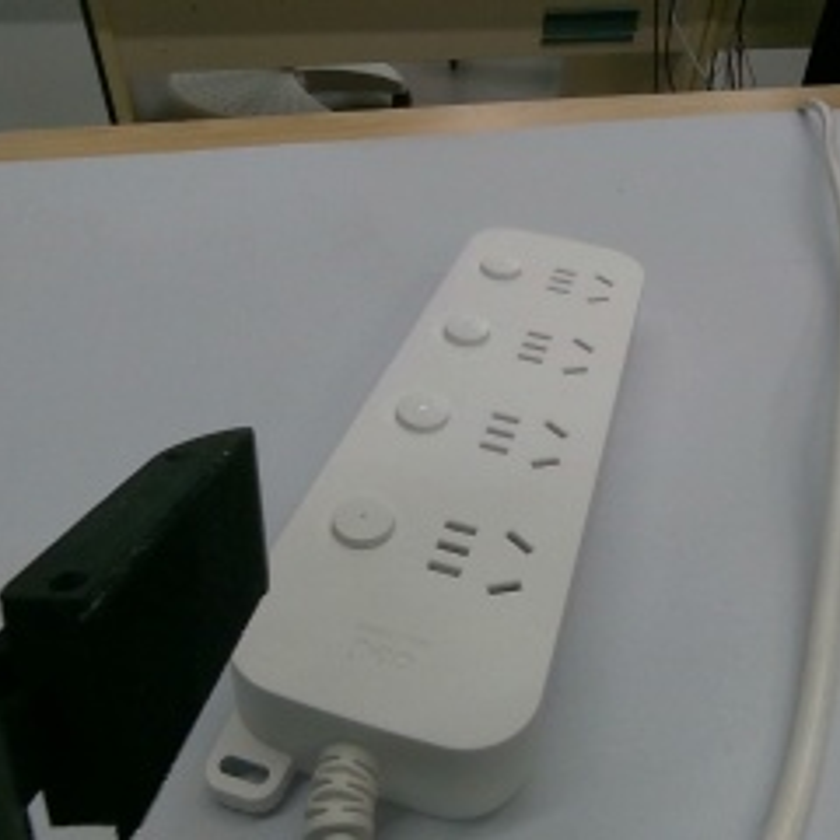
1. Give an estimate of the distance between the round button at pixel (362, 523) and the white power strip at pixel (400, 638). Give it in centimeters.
3.0
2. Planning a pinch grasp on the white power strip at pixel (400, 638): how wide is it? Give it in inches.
2.6
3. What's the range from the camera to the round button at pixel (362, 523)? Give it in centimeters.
17.6
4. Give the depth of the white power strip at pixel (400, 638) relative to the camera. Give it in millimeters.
158
